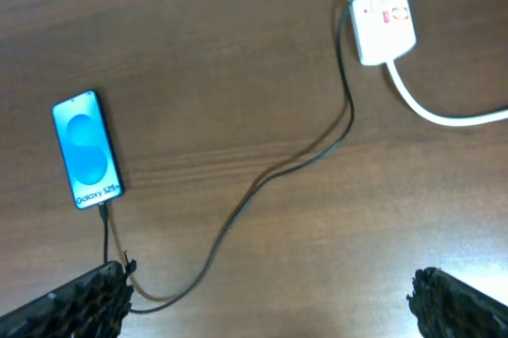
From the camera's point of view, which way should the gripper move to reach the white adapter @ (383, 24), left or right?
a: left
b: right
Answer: b
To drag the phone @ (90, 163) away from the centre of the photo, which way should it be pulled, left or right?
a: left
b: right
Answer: a
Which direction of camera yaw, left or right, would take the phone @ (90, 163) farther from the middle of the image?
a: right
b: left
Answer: a
